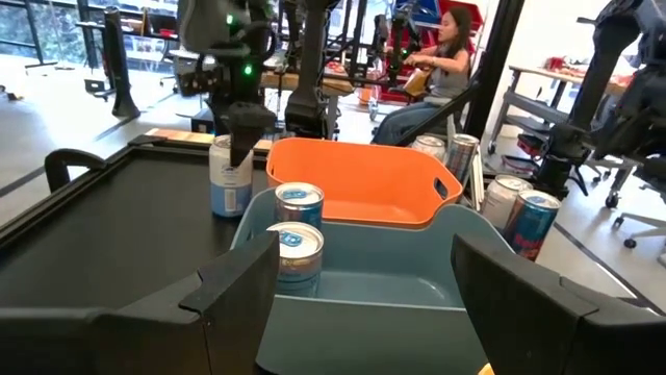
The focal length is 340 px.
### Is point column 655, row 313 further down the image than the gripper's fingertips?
Yes

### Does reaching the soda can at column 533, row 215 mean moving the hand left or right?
Right

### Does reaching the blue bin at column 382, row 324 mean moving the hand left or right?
Right

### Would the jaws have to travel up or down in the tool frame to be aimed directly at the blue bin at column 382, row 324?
Down

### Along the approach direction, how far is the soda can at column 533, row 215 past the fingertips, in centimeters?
30.5 centimeters

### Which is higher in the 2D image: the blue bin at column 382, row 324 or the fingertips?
The fingertips

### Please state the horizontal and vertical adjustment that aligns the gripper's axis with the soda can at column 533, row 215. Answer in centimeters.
Right: 24.6 centimeters, then down: 12.4 centimeters

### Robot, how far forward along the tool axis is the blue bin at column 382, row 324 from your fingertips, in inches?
4.7 inches

